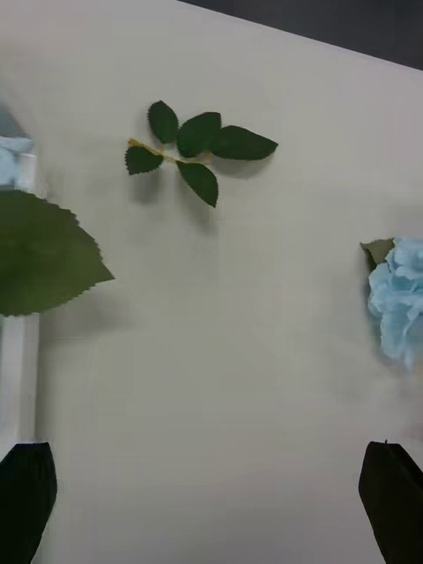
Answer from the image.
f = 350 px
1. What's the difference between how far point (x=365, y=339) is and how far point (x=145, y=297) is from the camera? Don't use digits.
six centimetres
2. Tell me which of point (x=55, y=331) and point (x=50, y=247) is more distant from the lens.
point (x=55, y=331)
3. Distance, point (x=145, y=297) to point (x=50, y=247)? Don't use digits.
nine centimetres
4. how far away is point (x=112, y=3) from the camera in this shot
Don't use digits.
thirty-one centimetres
